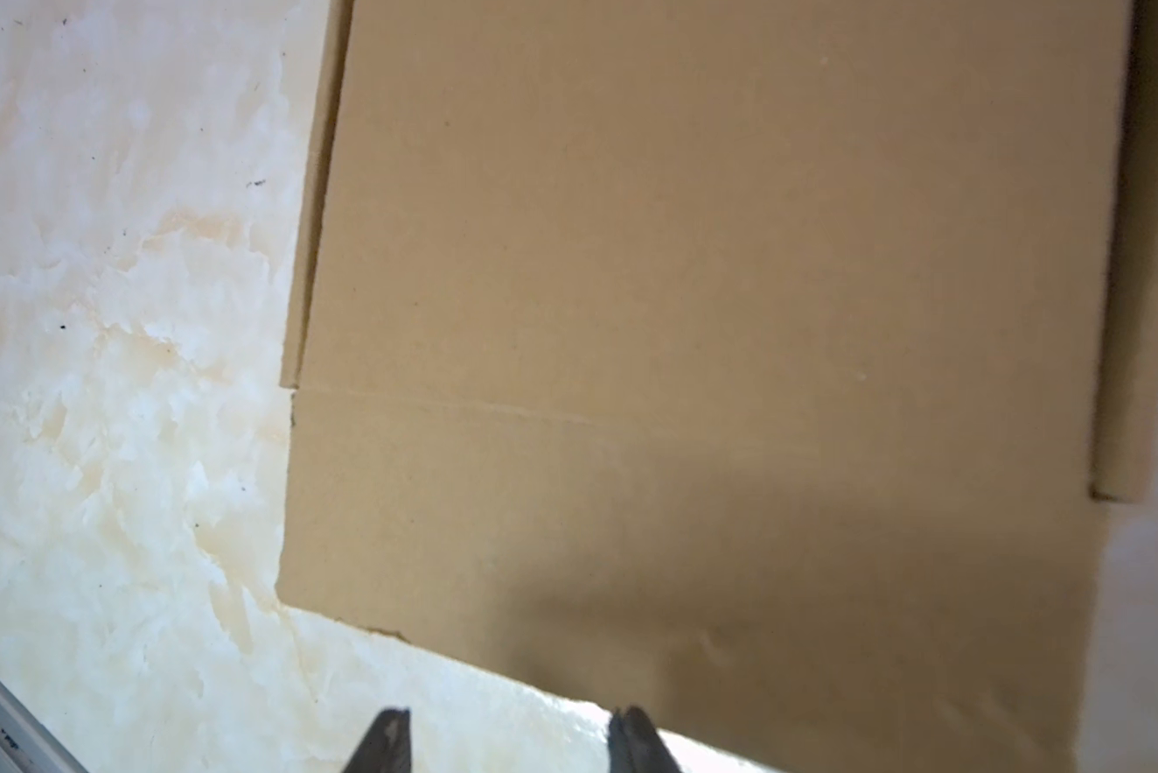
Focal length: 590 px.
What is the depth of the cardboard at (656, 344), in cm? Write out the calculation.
Real size ≈ 14.5 cm
Edges: (291, 323), (1098, 370)
Apparent size = √((1098 − 291)² + (370 − 323)²) = 808 px
Distance from the camera = focal length × real size ÷ apparent size = 590 × 14.5 ÷ 808 = 10.6 cm
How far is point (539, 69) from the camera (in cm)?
11.8
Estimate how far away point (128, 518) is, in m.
0.242
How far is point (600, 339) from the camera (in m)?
0.109
